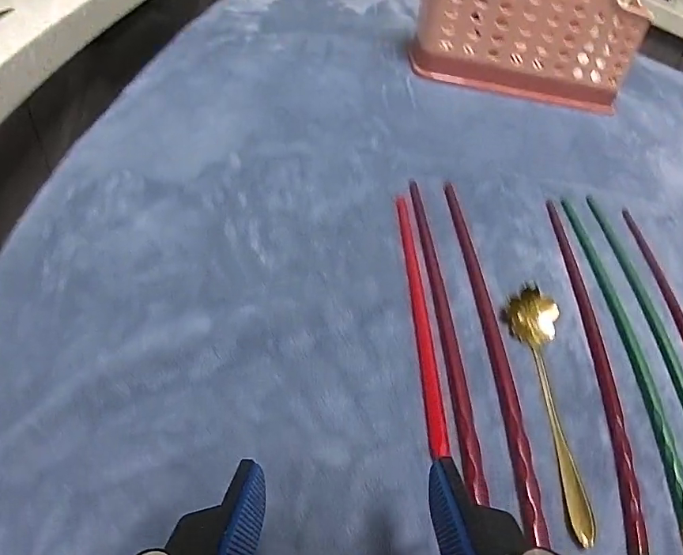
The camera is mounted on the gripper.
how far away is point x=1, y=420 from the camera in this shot About 174mm.
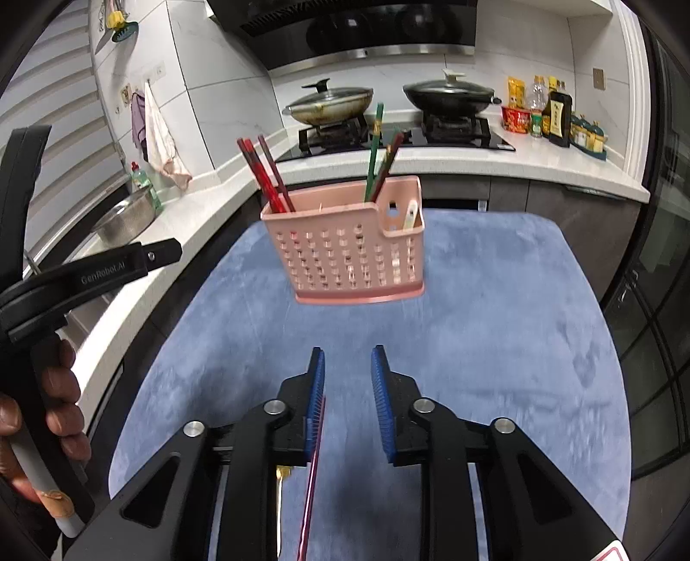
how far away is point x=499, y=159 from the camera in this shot About 549mm.
